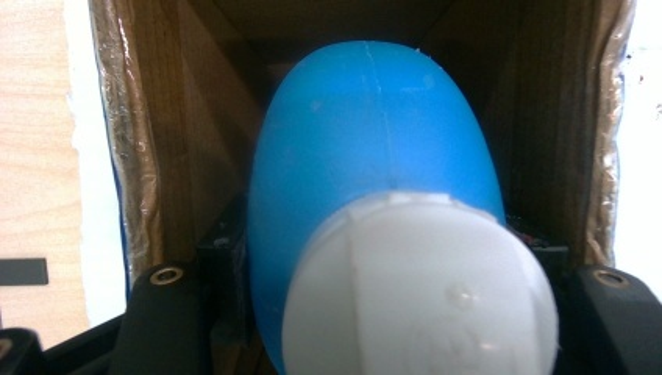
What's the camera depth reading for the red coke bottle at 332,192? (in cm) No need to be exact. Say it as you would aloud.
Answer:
not visible
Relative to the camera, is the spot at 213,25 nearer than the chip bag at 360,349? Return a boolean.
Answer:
chip bag not visible
Tell me how much more distant the spot at 33,144 is than the bottle at 375,171. (in cm) No need to be exact. Say it as you would aloud.
Answer:
seventeen centimetres
Would you say the spot at 505,66 is behind the spot at 570,128, depth-wise, from the camera's view? Return a boolean.
Answer:
true
